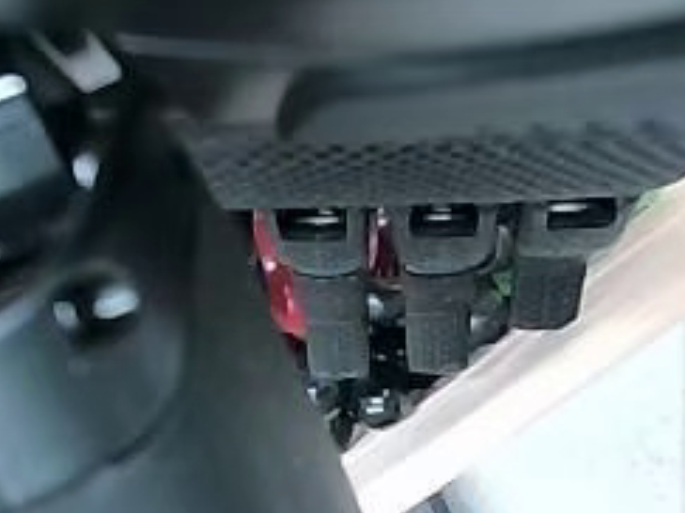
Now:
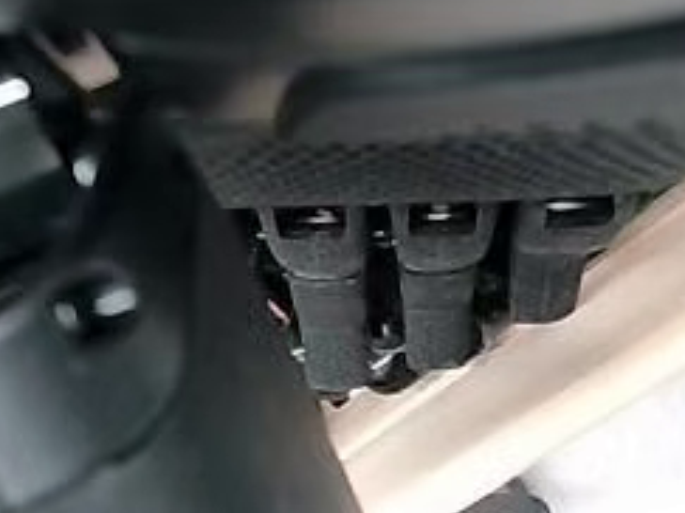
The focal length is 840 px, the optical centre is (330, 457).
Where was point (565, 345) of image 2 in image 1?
[446, 402]
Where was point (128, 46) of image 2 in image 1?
on the gripper
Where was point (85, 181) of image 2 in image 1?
on the gripper
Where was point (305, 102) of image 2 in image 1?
on the gripper
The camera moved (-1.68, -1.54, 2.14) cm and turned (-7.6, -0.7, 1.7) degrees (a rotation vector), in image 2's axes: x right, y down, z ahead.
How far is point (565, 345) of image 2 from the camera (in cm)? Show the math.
Same point in image 1: (446, 402)
Lens distortion: small
Corrected for the turn = (446, 402) rotated by (7.6, 0.7, -1.7) degrees = (455, 285)
Disparity in x = 455 − 565 = -110 px
Pixels from centre = 455 − 330 = 125 px
Depth = (focal length × move right − pixels from centre × move ahead) ÷ disparity = (840 × (-1.68) − 125 × 2.14) ÷ (-110) = (-1411.2 − 267.5) ÷ (-110) = -1678.7 ÷ (-110) = 15.3 cm
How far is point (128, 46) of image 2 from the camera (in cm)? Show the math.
Same point in image 1: it moves with the camera, so can't triangulate
Depth by eye ≈ 5.1 cm
